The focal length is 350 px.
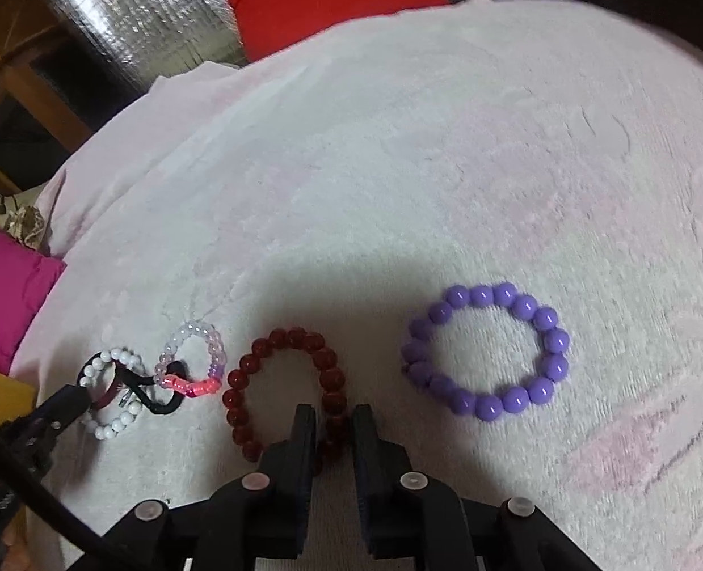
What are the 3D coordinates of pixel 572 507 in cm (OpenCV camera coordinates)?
(7.3, 6.8, 7.8)

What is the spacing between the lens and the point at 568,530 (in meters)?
0.074

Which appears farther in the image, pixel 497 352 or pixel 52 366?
pixel 52 366

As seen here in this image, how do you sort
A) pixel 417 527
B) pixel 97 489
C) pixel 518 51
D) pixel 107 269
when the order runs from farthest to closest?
pixel 107 269 > pixel 518 51 > pixel 97 489 > pixel 417 527

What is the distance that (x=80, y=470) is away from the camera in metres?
0.166

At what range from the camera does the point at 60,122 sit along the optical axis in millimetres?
580

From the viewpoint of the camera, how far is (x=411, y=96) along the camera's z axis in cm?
23.3

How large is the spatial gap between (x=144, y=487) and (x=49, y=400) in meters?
0.104

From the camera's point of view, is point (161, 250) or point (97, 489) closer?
point (97, 489)

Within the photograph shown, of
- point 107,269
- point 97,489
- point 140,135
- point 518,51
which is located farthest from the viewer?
point 140,135

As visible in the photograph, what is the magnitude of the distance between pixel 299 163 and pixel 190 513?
0.716ft

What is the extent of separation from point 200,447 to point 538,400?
148 millimetres

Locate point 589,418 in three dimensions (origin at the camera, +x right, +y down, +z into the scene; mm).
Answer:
(82, 42, 92)

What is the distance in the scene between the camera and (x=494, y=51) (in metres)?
0.247

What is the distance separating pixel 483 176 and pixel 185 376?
19.1 cm

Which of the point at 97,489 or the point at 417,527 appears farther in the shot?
the point at 97,489

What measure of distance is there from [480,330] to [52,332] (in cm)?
43.1

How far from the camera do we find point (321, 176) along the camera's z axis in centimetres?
21.3

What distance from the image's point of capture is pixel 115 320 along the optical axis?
0.236m

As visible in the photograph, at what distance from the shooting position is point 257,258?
19.5 centimetres

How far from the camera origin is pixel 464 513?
63 millimetres

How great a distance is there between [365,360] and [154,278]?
0.623ft

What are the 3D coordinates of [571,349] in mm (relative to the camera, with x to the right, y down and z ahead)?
(80, 21, 107)
